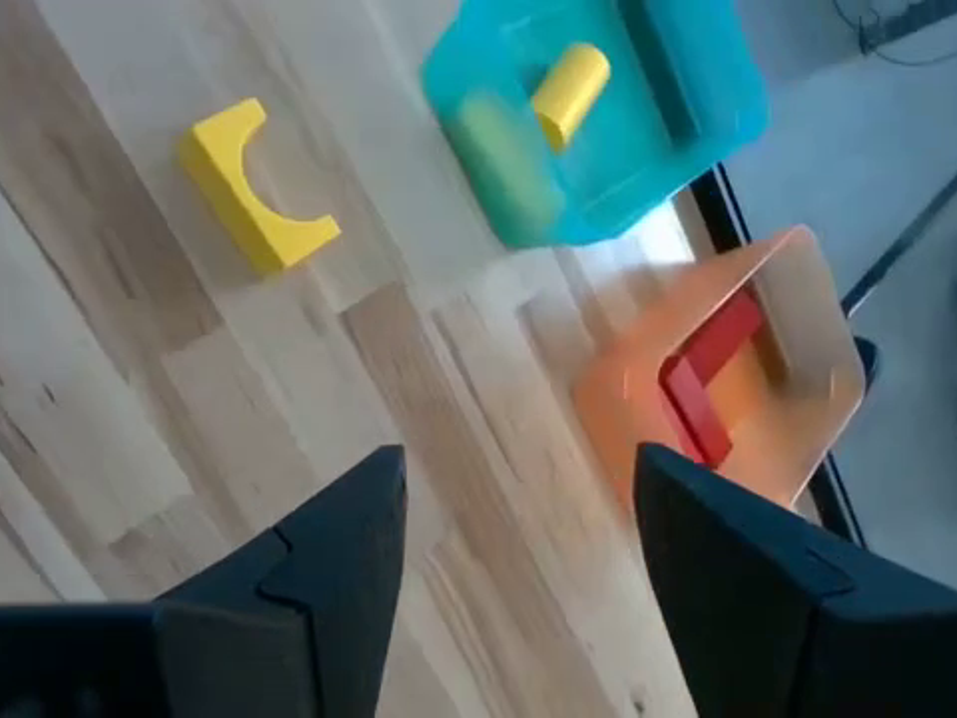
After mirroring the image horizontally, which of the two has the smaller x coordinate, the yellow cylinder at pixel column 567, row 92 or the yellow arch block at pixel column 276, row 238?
the yellow cylinder
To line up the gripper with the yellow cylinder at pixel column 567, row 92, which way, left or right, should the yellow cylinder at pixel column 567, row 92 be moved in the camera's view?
left
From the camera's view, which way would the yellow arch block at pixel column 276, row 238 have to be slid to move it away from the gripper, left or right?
left
